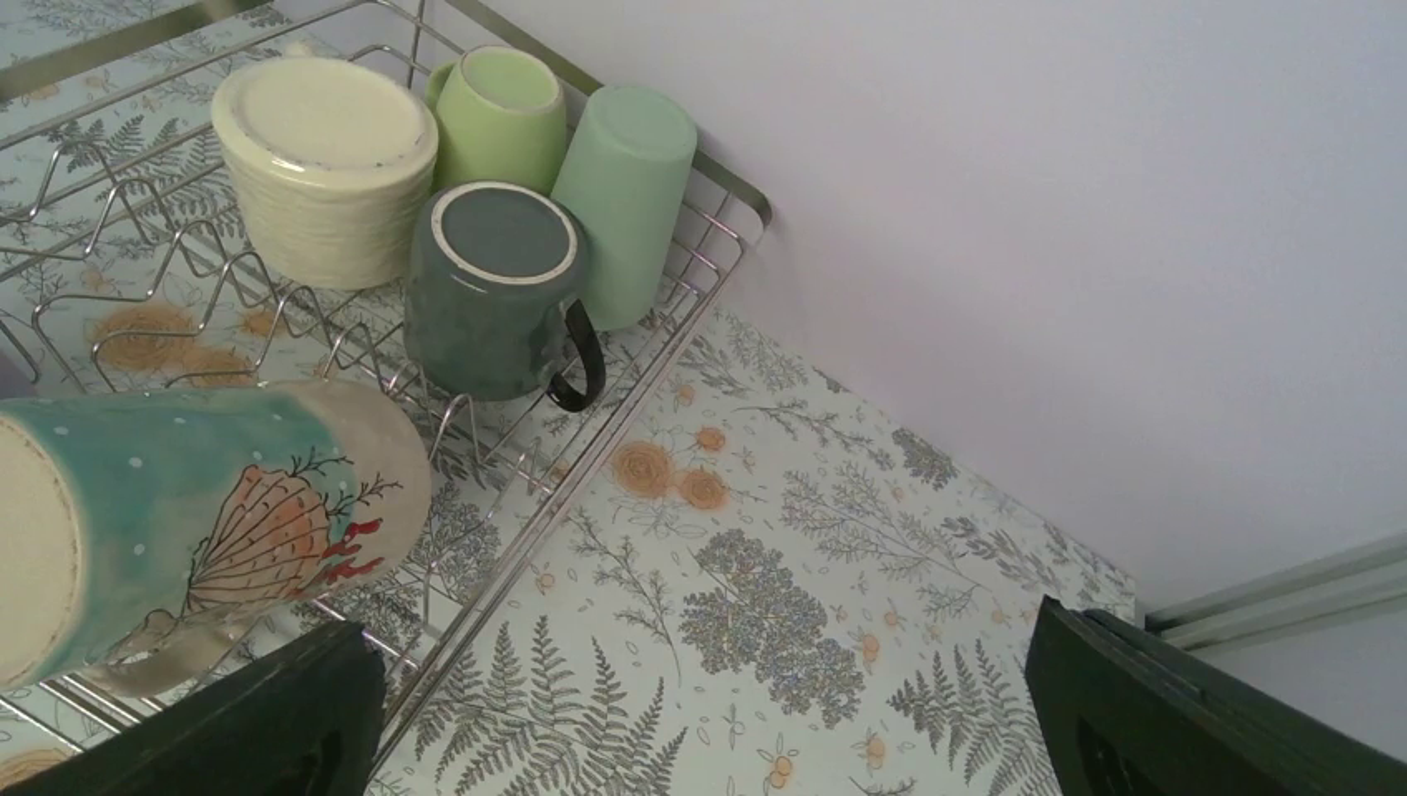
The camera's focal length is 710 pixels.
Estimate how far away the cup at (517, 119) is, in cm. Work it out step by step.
Actual span ~ 6.9 cm
Opposite edges: (438, 119), (564, 119)
Span in the image = 564 - 438 = 126 px
Depth = focal length * actual span / span in the image = 710 * 6.9 / 126 = 38.9 cm
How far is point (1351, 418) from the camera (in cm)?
39.7
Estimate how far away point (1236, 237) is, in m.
0.36
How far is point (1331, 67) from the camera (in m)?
0.30
